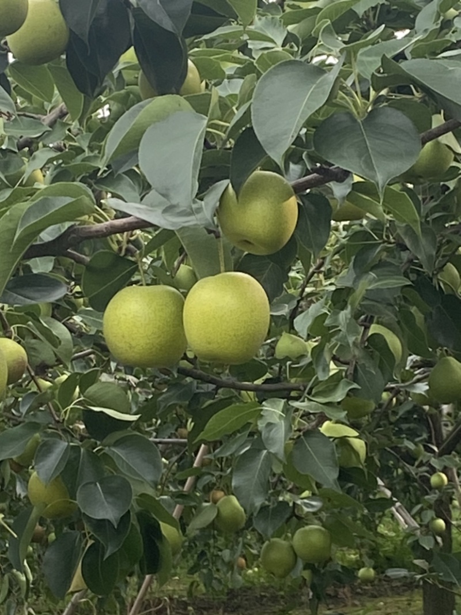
The range from the camera to the pear fruit cluster near (189, 322) is 104.1 cm.
Going straight from the green leaf near (288, 109) to the yellow-green pear near (227, 318) covers 22.5 cm.
Of the green leaf near (288, 109) and the yellow-green pear near (227, 318), the lower depth value goes to the green leaf.
In this image, the depth of the spot at pixel (381, 132) is roughly 93.4 cm.
The z-distance from the camera to the spot at pixel (35, 36) is 112.5 cm.
The photo places the spot at pixel (186, 200) at a depth of 87.4 cm.
The photo places the spot at pixel (293, 113) at a depth of 86.7 cm.
